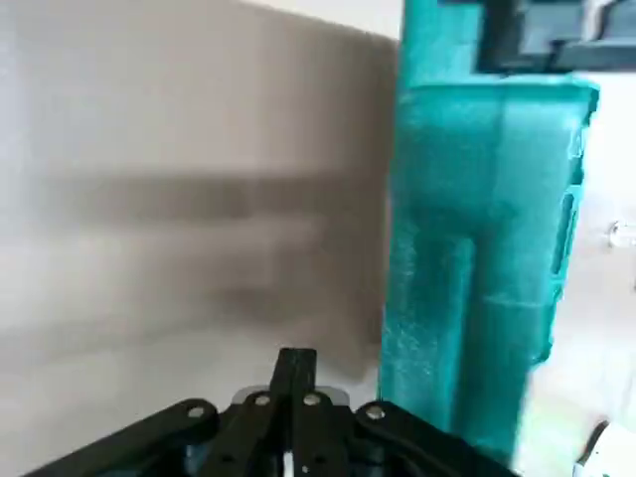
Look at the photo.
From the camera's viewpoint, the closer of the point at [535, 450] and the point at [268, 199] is the point at [268, 199].
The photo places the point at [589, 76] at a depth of 485 mm.
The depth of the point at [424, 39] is 179 mm.
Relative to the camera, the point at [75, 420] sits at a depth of 235 mm.
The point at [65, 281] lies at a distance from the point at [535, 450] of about 740 mm.
